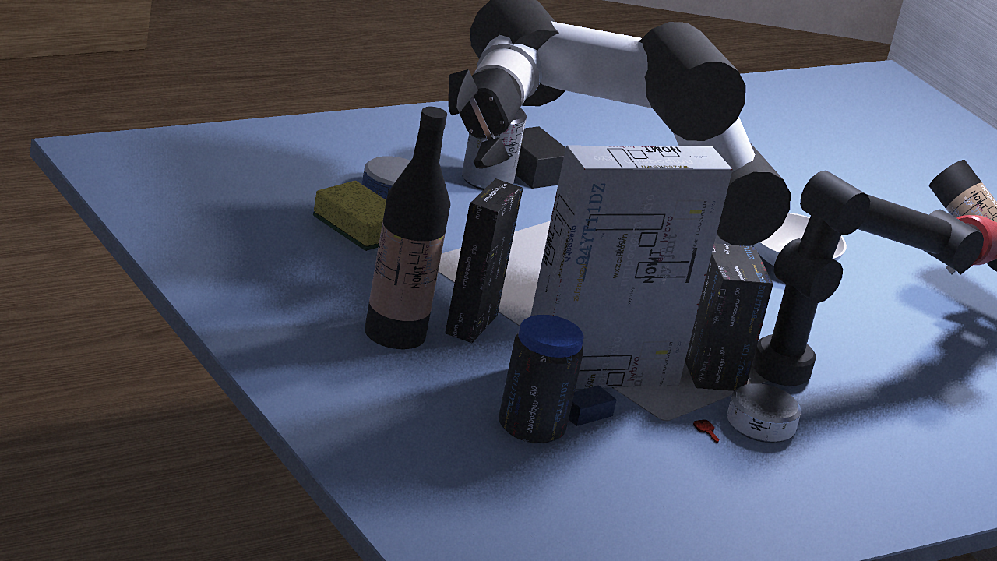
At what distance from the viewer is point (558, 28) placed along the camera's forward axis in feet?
9.818

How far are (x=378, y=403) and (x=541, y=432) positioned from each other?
0.638 feet

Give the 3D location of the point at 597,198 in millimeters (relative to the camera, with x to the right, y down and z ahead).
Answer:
(113, -94, 2686)

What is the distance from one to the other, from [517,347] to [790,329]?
413mm

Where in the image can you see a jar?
(541, 379)

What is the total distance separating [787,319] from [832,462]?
0.674ft

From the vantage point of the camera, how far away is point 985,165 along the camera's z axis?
3.636m

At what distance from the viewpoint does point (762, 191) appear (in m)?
2.967

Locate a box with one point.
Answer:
[484,259]

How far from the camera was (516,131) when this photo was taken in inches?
126.57

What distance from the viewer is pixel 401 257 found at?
2.772 m

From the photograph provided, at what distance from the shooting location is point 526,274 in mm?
3053

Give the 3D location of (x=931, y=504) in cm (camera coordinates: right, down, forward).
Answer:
(50.6, 26.2, 273.4)

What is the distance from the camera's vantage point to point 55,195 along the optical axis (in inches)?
176.44

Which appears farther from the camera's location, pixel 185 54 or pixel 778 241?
pixel 185 54

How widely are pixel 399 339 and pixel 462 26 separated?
9.293ft

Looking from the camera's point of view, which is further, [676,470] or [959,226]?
[959,226]

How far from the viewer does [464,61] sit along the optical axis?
5397 mm

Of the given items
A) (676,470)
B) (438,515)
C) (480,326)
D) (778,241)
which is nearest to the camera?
(438,515)
